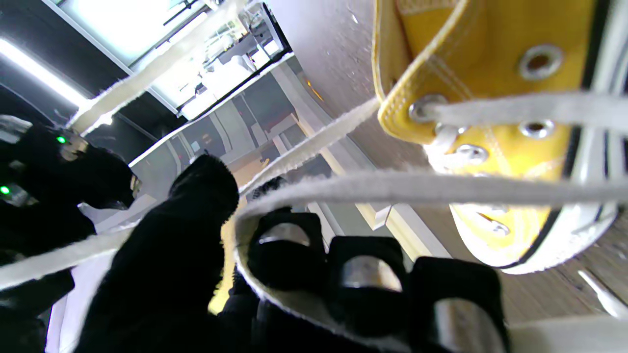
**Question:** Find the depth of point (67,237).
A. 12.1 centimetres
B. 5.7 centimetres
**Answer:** A

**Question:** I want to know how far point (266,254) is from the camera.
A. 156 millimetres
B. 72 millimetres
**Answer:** B

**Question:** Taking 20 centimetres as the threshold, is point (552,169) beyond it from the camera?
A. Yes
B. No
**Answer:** B

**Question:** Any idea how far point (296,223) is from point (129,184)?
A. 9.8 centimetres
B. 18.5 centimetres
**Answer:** A

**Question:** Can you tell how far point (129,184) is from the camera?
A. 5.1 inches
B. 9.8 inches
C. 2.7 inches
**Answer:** A

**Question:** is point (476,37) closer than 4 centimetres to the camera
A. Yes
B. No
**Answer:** B

